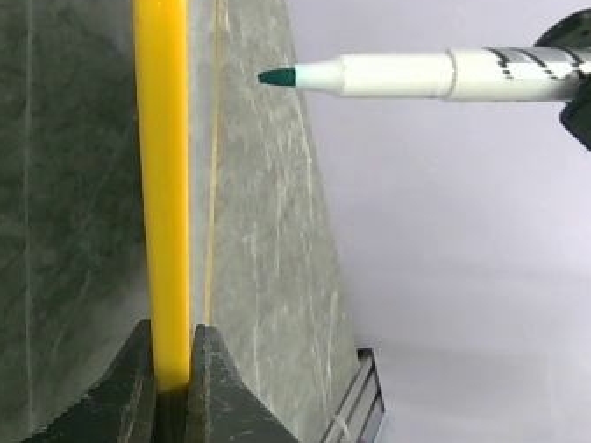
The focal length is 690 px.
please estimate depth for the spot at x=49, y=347 Roughly 0.241 m.
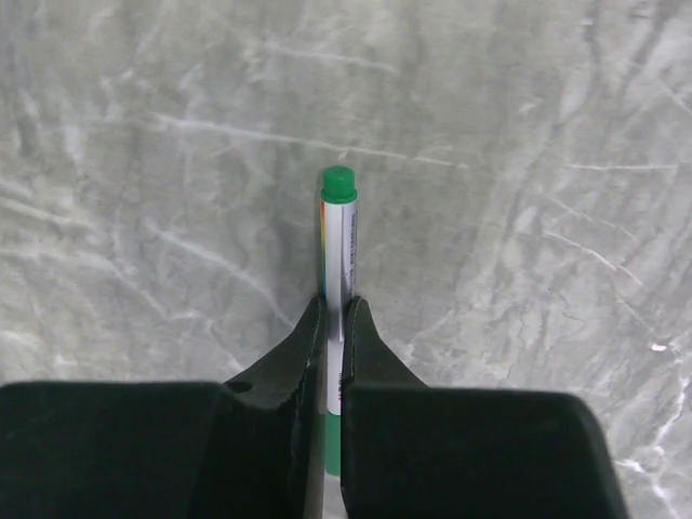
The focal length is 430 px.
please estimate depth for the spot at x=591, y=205 Roughly 0.137 m.
